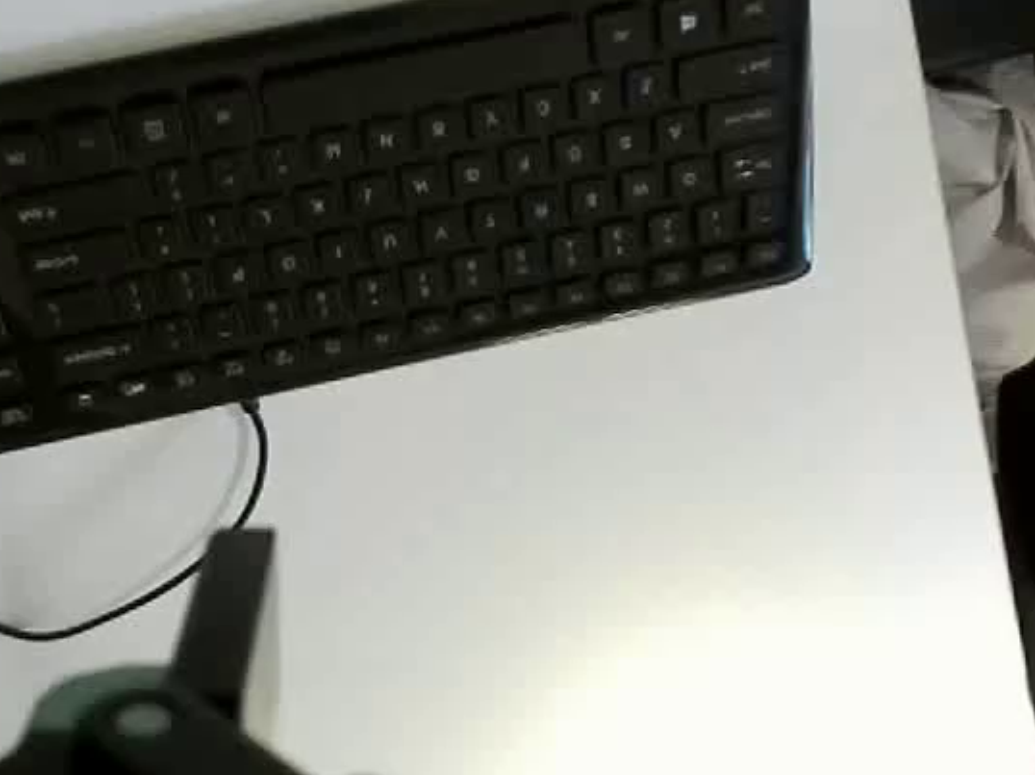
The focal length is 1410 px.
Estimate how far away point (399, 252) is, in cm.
51.8
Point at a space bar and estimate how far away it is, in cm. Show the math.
Position in the image: (333, 93)
Endpoints: (266, 106), (582, 45)
Size in the image = √((582 - 266)² + (106 - 45)²) = 322 px
Actual size ≈ 11.1 cm
Distance = focal length · actual size / size in the image = 1410 · 11.1 / 322 = 48.6 cm
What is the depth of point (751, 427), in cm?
61.1
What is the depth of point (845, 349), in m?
0.59
